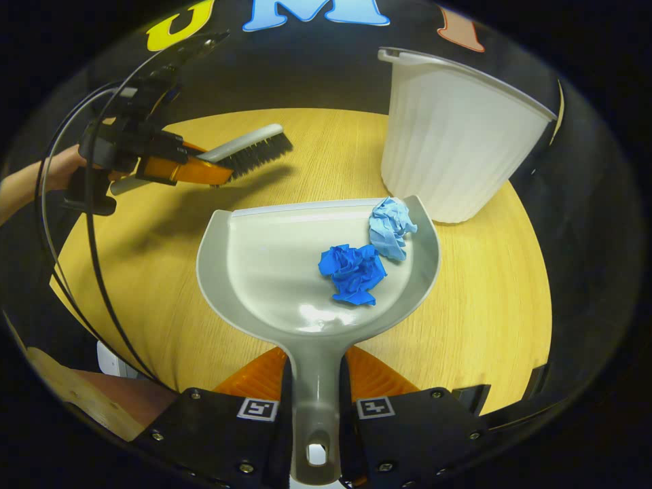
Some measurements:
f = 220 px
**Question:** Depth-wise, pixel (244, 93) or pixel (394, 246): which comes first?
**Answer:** Pixel (394, 246).

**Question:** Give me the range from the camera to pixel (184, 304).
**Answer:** 23.1 cm.

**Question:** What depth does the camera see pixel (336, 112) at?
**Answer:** 46.8 cm.

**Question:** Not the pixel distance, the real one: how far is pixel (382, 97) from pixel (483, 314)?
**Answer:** 56.1 cm.

